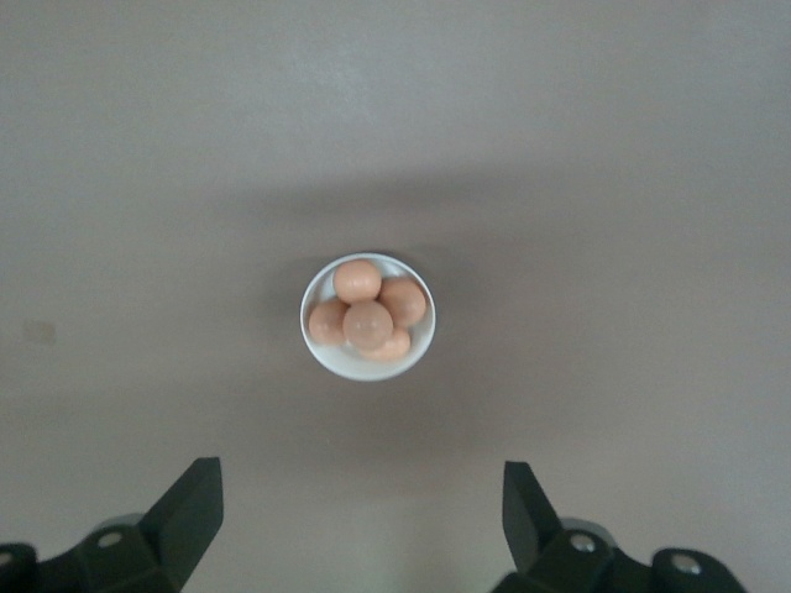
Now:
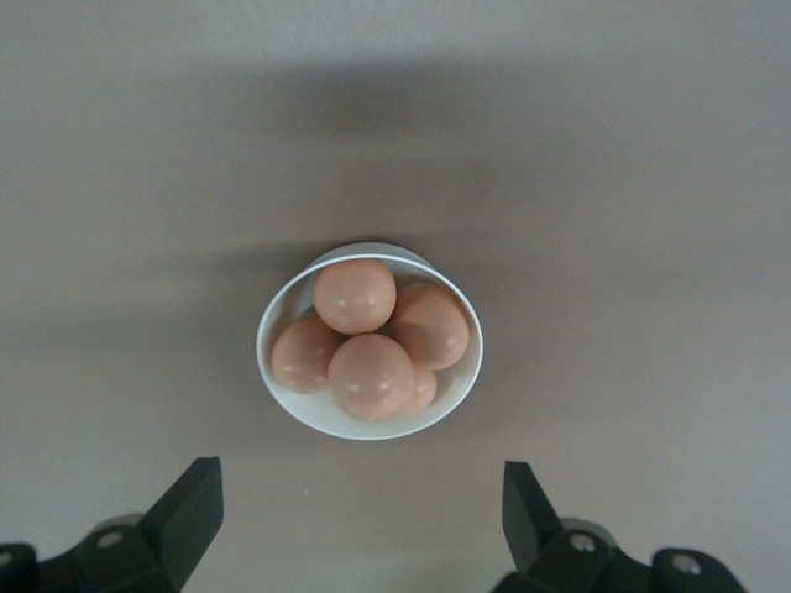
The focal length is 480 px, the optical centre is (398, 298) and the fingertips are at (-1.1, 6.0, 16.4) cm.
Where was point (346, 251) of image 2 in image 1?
[352, 256]
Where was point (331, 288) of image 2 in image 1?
[343, 276]
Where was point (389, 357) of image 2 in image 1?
[377, 310]
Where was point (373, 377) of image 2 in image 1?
[368, 318]
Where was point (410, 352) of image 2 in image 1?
[390, 312]
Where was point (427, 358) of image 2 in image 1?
[400, 316]
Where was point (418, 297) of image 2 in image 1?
[396, 282]
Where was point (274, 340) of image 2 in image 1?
[310, 311]
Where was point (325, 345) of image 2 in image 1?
[340, 312]
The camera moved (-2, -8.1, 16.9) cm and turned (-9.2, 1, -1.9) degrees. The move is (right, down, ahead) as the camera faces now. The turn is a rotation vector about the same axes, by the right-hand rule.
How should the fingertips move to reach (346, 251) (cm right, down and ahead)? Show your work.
Match in image 1: (352, 256)
Lens distortion: small
With the camera's turn undone = (352, 256) rotated by (9.2, -1, 1.9) degrees = (345, 175)
Shift in y = 175 − 251 = -76 px
Pixels from centre = 175 − 298 = -123 px
Depth = (focal length × move down − pixels from centre × move ahead) ÷ shift = (480 × (-8.1) − (-123) × 16.9) ÷ (-76) = (-3888 − (-2078.7)) ÷ (-76) = -1809.3 ÷ (-76) = 23.8 cm
Right of the camera = (x − centre x) × depth ÷ focal length = (346 − 398) × 23.8 ÷ 480 = -2.6 cm
Down from the camera = (y − centre y) × depth ÷ focal length = (251 − 298) × 23.8 ÷ 480 = -2.3 cm
Offset = (right, down, depth) − fingertips = (-2.6, -2.3, 23.8) − (-1.1, 6.0, 16.4) = (-1.5, -8.3, 7.4) cm
Between the fingers? no
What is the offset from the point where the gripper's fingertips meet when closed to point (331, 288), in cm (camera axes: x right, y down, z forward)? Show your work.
Match in image 1: (343, 276)
Lens distortion: small
With the camera's turn undone = (343, 276) rotated by (9.2, -1, 1.9) degrees = (335, 195)
Shift in y = 195 − 288 = -93 px
Pixels from centre = 195 − 298 = -103 px
Depth = (focal length × move down − pixels from centre × move ahead) ÷ shift = (480 × (-8.1) − (-103) × 16.9) ÷ (-93) = (-3888 − (-1740.7)) ÷ (-93) = -2147.3 ÷ (-93) = 23.1 cm
Right of the camera = (x − centre x) × depth ÷ focal length = (331 − 398) × 23.1 ÷ 480 = -3.2 cm
Down from the camera = (y − centre y) × depth ÷ focal length = (288 − 298) × 23.1 ÷ 480 = -0.5 cm
Offset = (right, down, depth) − fingertips = (-3.2, -0.5, 23.1) − (-1.1, 6.0, 16.4) = (-2.1, -6.5, 6.7) cm
Between the fingers? no
